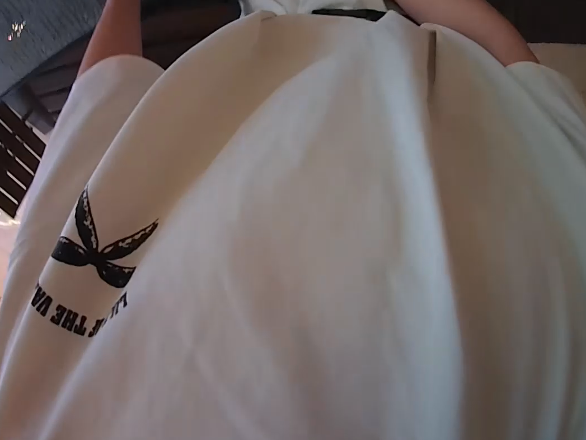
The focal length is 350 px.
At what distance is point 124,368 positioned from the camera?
0.333 feet

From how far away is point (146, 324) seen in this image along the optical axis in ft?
0.353

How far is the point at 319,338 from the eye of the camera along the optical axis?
0.102 metres

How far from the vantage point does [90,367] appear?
102mm

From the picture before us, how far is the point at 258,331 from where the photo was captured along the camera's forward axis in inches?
4.07

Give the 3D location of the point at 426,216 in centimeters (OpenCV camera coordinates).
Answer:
(4.5, -0.1, 11.0)

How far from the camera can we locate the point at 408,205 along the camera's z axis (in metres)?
0.113

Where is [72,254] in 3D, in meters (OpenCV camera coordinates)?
(-0.092, 0.016, 0.124)

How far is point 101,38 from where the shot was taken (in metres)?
0.263

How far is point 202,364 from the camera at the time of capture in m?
0.101

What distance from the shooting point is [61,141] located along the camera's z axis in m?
0.182

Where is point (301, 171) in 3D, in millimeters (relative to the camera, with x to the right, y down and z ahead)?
(3, -18, 124)
